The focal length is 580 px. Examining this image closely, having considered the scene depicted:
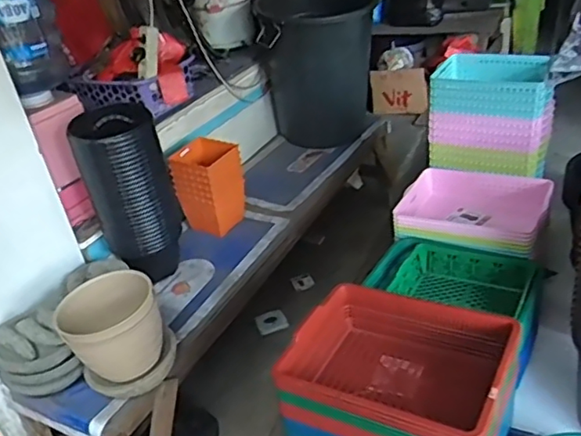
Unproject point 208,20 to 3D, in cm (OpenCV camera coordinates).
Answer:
(-33.7, -81.1, 244.2)

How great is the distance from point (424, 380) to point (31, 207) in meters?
1.141

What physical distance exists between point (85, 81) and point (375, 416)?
153.5cm

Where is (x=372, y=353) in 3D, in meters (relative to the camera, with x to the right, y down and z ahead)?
(0.174, 0.288, 1.227)

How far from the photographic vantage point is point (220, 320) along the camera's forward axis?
1.690 metres

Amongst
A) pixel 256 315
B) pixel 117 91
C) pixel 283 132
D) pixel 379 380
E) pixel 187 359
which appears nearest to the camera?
pixel 379 380

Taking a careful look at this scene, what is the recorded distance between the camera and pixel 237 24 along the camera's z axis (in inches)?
96.25

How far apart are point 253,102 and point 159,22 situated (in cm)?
46.4

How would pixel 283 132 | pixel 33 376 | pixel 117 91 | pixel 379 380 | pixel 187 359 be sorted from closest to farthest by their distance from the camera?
pixel 379 380
pixel 33 376
pixel 187 359
pixel 117 91
pixel 283 132

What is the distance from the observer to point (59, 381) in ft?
4.716

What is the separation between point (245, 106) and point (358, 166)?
61.2cm

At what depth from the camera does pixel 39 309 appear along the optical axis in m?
1.548

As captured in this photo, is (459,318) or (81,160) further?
(81,160)

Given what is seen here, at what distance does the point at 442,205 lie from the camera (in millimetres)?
1603

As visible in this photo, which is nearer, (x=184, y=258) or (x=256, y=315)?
(x=184, y=258)

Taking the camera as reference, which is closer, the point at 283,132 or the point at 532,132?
the point at 532,132

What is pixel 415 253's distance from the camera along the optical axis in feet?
4.633

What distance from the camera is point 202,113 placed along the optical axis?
2.101 meters

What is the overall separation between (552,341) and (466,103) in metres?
0.630

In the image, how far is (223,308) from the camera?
172.6 cm

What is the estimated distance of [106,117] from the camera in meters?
1.633

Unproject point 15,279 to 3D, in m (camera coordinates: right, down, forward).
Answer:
(-0.749, 0.169, 1.582)

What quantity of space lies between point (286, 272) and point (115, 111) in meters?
1.104
